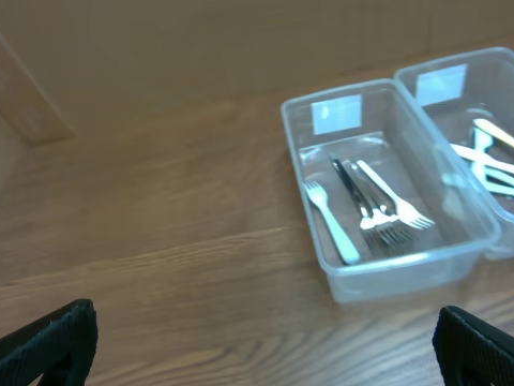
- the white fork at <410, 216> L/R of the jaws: Right.
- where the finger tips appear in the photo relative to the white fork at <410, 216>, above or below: Below.
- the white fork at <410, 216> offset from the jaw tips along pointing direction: 0.346 metres.
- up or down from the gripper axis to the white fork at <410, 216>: Down.
